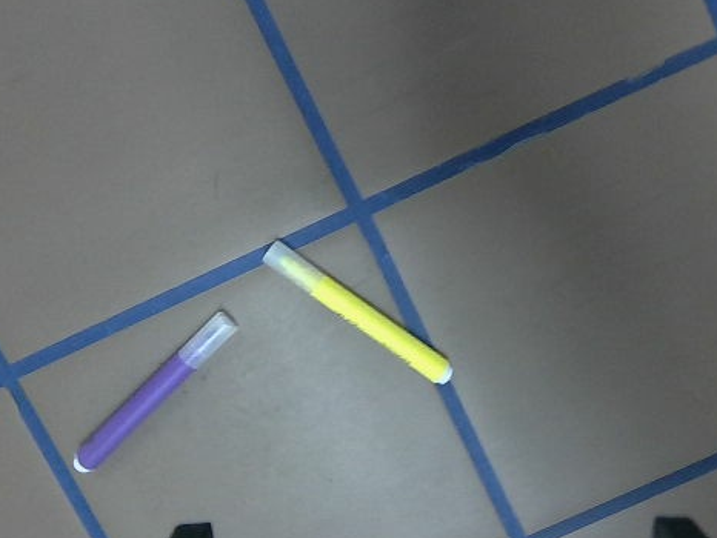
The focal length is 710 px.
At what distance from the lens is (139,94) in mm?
425

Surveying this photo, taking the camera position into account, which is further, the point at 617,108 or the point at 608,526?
the point at 608,526

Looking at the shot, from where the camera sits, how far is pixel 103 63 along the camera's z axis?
423 millimetres

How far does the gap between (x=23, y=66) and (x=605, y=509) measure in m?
0.448

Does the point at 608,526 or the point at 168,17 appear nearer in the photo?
the point at 168,17

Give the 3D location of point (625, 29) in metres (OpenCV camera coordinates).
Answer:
(0.156, -0.140, 0.415)

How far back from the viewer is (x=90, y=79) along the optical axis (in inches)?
16.71

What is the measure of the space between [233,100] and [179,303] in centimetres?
12.7

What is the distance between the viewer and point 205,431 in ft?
1.476

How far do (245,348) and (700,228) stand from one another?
28.7 centimetres

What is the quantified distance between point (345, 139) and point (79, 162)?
0.523 ft

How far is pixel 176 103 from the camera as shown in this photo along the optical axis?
0.425 m

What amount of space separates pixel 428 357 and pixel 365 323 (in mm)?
43

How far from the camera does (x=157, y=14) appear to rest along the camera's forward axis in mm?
419

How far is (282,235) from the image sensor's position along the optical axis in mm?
434

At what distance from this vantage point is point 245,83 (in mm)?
423

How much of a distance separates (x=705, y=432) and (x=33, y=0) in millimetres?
483

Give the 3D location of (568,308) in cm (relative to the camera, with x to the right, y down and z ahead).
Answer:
(12.9, 2.4, 43.6)

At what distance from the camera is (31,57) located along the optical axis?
1.389 ft

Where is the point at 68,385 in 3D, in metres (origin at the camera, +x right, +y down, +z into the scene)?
(-0.181, 0.073, 0.448)
